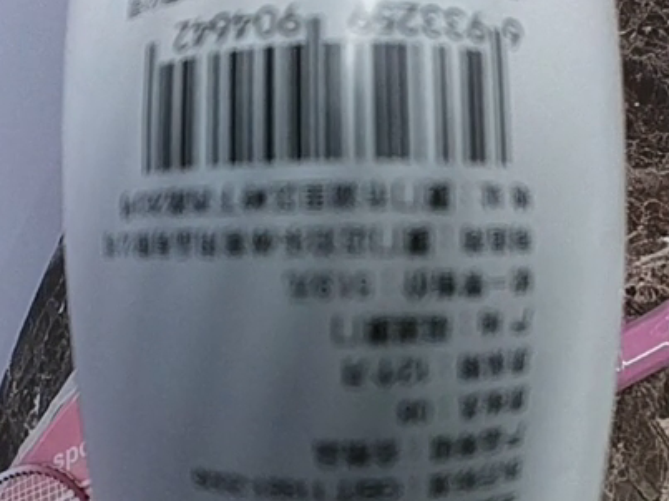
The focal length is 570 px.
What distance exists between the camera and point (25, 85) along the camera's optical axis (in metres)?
0.567

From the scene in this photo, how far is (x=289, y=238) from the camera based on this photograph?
0.045 meters

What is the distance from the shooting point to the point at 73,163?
5.5 centimetres

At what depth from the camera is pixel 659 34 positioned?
0.331m

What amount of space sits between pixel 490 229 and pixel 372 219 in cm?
1.0

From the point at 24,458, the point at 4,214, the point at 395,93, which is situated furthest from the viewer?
the point at 4,214

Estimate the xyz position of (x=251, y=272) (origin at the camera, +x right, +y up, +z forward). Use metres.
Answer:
(-0.007, -0.002, 0.045)

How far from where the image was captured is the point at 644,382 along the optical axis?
0.782 feet

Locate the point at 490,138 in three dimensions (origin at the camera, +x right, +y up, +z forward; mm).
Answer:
(13, 9, 46)

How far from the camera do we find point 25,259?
22.47 inches

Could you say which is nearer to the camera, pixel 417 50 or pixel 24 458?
pixel 417 50

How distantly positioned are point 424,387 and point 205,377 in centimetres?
1.8

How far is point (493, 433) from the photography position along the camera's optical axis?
47 millimetres

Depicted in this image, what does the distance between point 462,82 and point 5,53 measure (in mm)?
660

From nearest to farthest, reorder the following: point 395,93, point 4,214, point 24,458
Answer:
point 395,93, point 24,458, point 4,214

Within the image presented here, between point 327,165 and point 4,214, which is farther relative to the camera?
point 4,214

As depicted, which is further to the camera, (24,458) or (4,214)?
(4,214)

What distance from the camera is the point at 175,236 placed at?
0.155 ft

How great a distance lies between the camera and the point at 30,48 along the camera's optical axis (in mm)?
569

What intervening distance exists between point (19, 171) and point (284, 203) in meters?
0.630

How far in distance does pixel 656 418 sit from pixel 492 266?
0.239 m

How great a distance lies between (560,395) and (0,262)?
62.7 centimetres

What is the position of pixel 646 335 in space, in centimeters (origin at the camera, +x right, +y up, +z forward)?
(14.1, -3.7, 22.9)
